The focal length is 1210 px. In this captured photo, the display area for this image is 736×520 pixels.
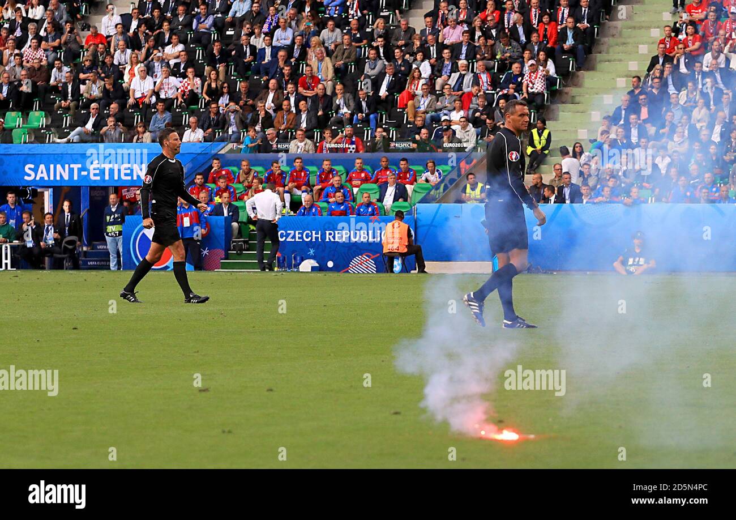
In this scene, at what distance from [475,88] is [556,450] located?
2295 cm

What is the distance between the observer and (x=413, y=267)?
85.8ft

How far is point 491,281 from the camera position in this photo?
12.0 metres

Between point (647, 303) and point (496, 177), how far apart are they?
182 inches

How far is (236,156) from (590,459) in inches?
934

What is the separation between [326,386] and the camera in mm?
8484

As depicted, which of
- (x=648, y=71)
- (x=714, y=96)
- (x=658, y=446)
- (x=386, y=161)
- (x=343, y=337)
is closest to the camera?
(x=658, y=446)

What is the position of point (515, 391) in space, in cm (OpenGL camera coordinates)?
(101, -90, -824)

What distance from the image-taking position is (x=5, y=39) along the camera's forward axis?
36.1 m

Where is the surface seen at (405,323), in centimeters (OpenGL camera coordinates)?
(41, -69, -1310)

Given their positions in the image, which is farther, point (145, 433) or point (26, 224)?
point (26, 224)

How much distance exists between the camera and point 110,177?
29.8 m

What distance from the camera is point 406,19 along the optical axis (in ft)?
108

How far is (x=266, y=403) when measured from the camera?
7758 millimetres

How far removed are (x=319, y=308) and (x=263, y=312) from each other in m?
0.92

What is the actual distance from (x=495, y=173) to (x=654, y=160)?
393 inches

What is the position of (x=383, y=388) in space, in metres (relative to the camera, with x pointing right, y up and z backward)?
(0.10, -0.89, -8.36)

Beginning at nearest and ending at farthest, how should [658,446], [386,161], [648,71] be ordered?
1. [658,446]
2. [648,71]
3. [386,161]

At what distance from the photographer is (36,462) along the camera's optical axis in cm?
603

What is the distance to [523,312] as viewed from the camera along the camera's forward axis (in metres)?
14.4

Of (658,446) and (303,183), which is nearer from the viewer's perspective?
(658,446)

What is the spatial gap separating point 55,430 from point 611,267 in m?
18.6

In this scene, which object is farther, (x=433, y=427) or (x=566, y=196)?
(x=566, y=196)
